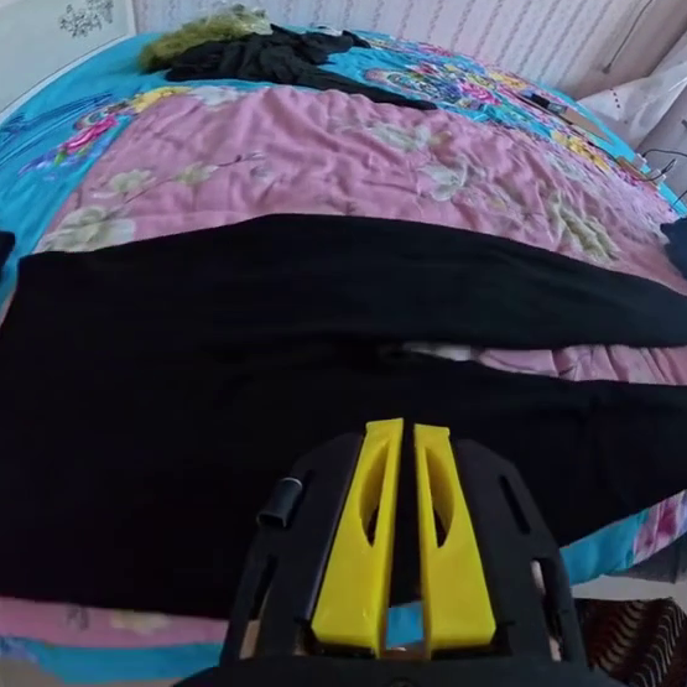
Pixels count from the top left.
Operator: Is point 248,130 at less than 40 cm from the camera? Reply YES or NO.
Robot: NO
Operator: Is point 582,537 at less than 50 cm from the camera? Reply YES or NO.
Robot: YES
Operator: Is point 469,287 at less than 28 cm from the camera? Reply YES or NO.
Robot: NO
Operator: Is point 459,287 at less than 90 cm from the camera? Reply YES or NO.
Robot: YES
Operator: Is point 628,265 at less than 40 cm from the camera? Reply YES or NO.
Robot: NO
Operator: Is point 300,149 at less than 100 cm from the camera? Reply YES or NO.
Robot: YES
